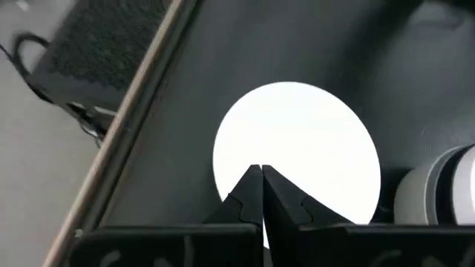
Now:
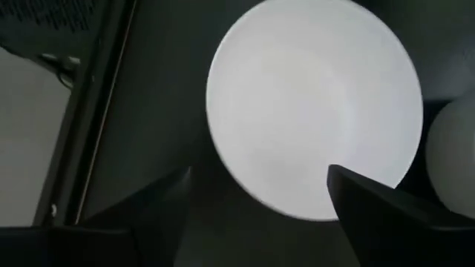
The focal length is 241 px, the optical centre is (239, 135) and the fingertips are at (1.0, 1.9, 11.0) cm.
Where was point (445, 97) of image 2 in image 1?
[410, 164]
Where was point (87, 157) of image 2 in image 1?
[107, 201]
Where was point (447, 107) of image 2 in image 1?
[409, 173]
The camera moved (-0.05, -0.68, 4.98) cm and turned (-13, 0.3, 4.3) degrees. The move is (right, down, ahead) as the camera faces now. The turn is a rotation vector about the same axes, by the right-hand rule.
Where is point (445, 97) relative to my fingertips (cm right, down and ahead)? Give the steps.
Same point in image 1: (410, 164)
Lens distortion: small
With the camera's turn undone = (410, 164) rotated by (13, -0.3, -4.3) degrees = (409, 96)
Shift in x = 409 - 445 = -36 px
Pixels from centre = 409 - 239 = 170 px
Depth = (focal length * move right - pixels from centre * move ahead) / shift = (241 * (-0.05) - 170 * 4.98) / (-36) = (-12.05 - 846.6) / (-36) = -858.65 / (-36) = 23.9 cm
Right of the camera ~ 20.7 cm
Down from the camera ~ -3.9 cm
From the fingertips = (right, down, depth) - fingertips = (20.7, -3.9, 23.9) - (1.0, 1.9, 11.0) = (19.7, -5.8, 12.9) cm
Between the fingers? no
